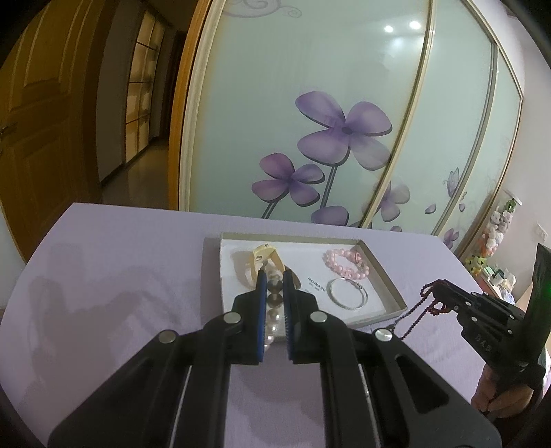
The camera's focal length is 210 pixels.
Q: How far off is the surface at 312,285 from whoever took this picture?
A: 33.2 centimeters
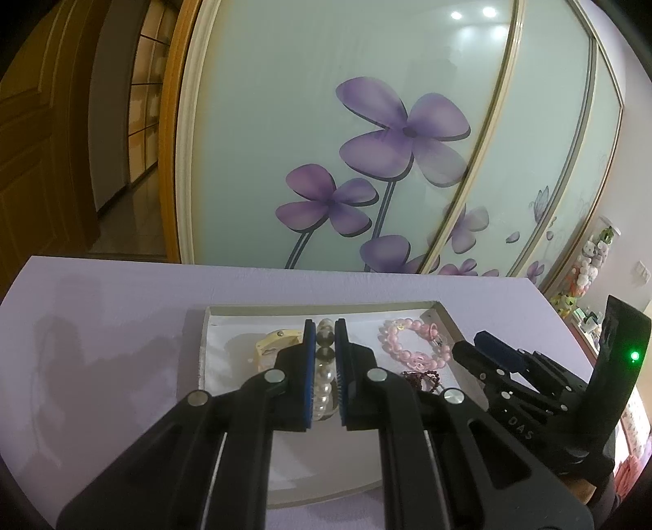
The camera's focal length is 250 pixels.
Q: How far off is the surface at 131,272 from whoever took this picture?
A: 25.7 centimeters
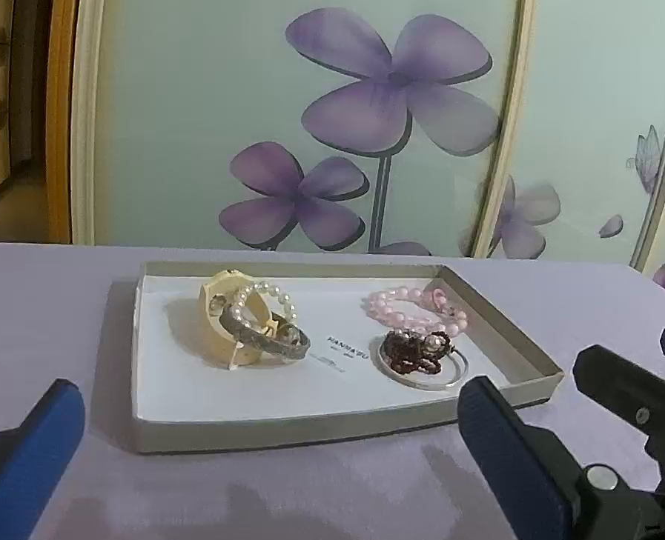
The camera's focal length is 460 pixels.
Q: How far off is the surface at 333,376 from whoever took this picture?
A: 31.0 centimeters
